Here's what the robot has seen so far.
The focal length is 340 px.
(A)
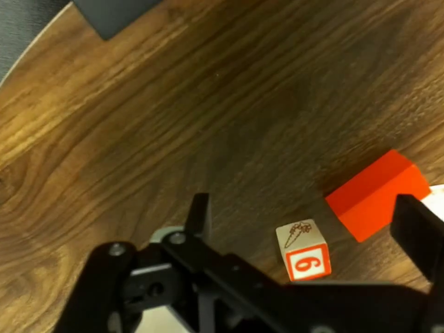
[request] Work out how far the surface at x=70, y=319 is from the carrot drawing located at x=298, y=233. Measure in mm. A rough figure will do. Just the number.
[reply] 187
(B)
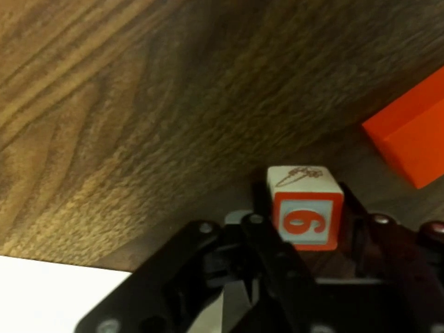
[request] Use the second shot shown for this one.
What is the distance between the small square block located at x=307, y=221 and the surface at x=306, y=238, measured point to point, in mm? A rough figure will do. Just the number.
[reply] 8
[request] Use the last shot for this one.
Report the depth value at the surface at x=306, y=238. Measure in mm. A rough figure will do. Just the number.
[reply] 150
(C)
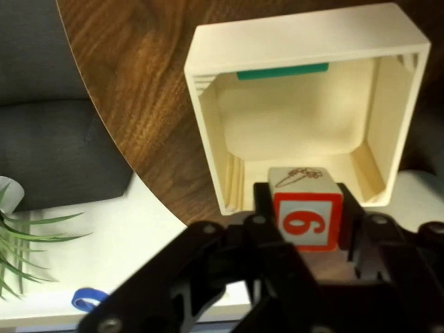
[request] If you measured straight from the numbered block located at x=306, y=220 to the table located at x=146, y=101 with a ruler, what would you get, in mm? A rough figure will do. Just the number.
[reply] 186
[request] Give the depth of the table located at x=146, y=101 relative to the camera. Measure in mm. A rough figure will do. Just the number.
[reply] 284
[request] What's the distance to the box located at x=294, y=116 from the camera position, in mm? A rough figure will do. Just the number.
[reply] 285
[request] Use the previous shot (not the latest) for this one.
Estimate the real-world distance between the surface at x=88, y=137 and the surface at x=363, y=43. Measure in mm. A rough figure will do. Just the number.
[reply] 136
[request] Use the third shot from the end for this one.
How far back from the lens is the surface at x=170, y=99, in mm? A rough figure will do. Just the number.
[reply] 213
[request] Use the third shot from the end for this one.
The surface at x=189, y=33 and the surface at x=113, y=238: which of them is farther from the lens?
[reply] surface at x=113, y=238
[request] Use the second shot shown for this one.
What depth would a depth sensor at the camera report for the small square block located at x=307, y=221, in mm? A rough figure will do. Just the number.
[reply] 147
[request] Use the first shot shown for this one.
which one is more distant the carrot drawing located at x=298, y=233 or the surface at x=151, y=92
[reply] carrot drawing located at x=298, y=233
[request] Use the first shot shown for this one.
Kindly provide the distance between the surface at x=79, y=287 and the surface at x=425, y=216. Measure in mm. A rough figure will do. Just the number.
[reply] 124
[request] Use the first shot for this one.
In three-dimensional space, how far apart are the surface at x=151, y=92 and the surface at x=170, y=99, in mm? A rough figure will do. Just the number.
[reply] 12
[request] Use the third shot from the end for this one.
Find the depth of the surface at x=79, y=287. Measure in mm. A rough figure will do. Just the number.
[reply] 92
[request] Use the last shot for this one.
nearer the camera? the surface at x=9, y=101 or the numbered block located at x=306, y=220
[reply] numbered block located at x=306, y=220
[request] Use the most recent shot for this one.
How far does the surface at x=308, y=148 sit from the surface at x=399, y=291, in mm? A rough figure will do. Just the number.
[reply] 235
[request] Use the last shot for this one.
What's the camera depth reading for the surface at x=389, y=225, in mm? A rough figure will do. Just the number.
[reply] 121
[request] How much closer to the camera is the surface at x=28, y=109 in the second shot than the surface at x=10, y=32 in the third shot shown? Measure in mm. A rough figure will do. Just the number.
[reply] 768
